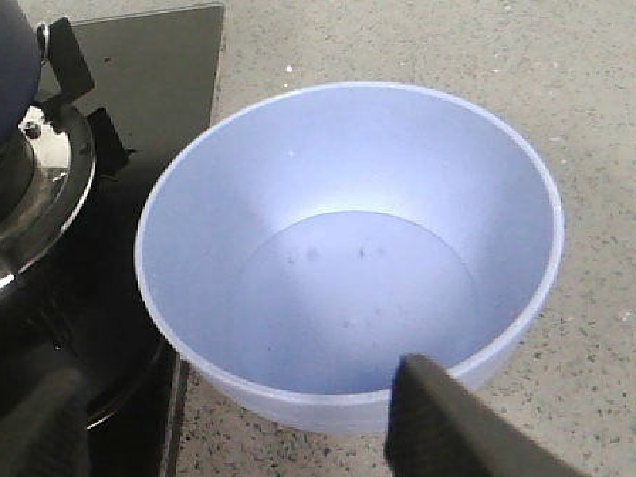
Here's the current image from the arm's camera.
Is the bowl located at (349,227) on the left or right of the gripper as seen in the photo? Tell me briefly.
Right, that's it.
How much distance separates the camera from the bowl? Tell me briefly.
32.6 cm.
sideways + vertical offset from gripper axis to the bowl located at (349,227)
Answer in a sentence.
It's 5.4 cm right and 4.5 cm down in the gripper's frame.
